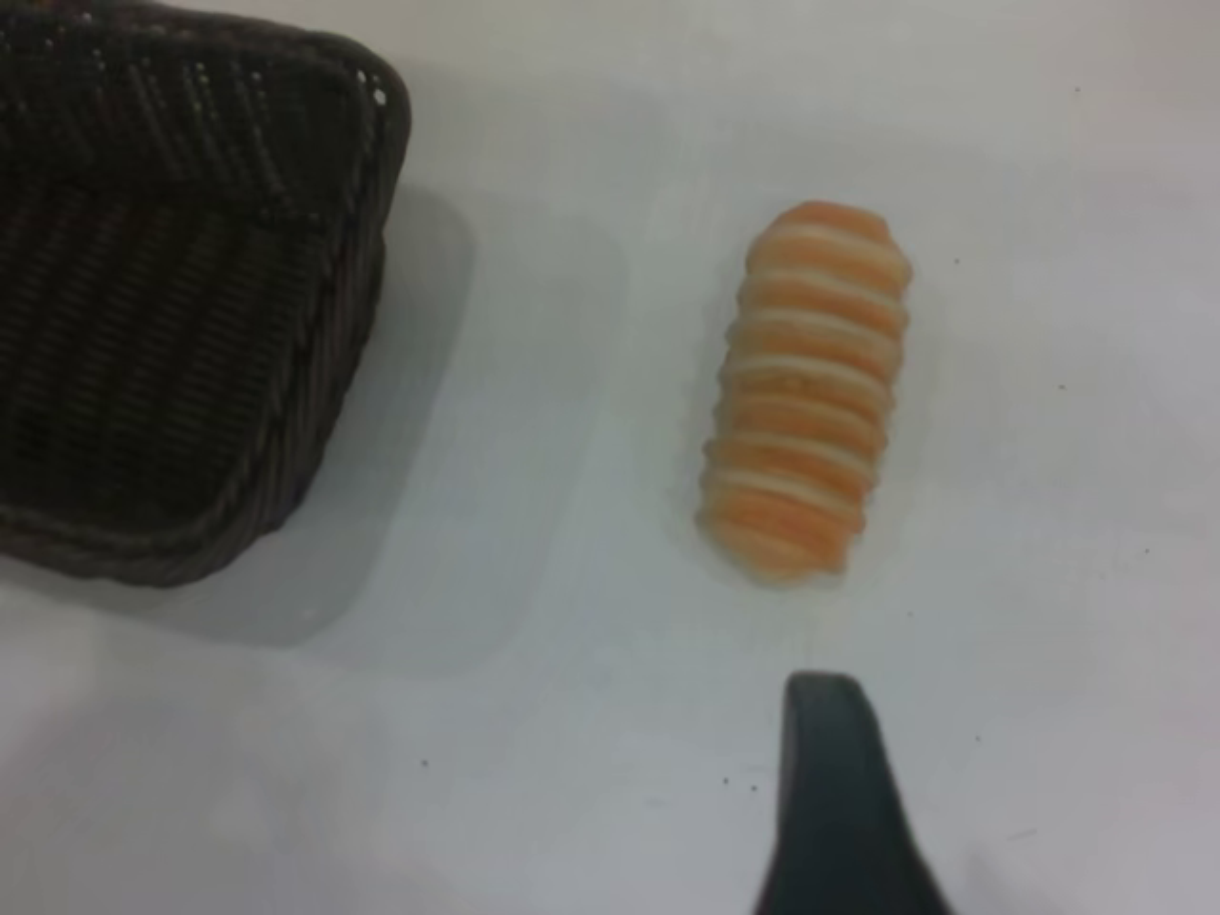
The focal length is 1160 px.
Question: Check whether the width of the bread is under 4 in.
Answer: yep

Question: What distance is the bread from the camera at? Tell me briefly.
Answer: The distance from the camera to the bread is 16.1 in.

